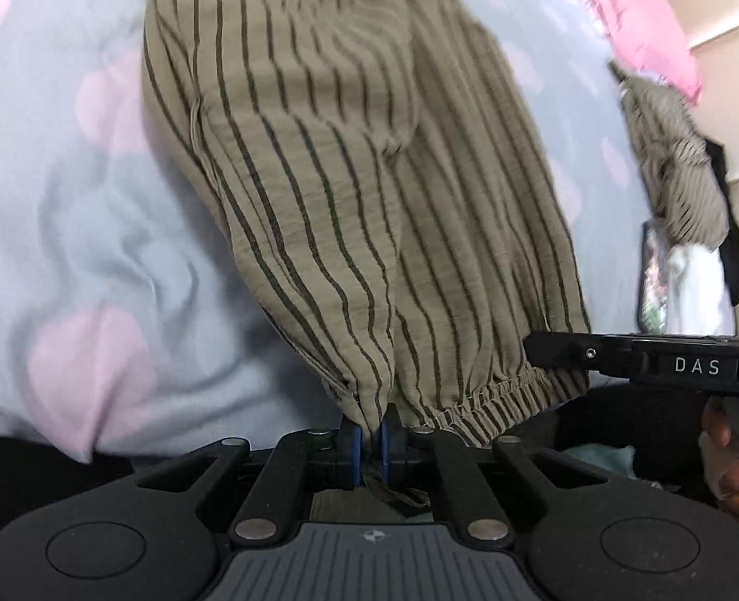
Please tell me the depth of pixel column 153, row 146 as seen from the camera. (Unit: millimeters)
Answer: 157 millimeters from the camera.
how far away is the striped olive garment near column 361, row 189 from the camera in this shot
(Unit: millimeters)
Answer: The camera is 164 millimeters from the striped olive garment near column 361, row 189.
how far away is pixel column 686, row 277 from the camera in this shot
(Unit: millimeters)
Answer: Close to 426 millimeters.
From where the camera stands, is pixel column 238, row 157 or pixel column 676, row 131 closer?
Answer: It's pixel column 238, row 157.
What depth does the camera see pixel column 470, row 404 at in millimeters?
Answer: The depth is 199 millimeters.
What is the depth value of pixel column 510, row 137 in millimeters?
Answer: About 236 millimeters.
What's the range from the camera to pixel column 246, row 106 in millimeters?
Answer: It's about 146 millimeters away.
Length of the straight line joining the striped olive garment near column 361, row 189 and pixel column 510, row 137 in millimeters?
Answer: About 135 millimeters, straight-line.
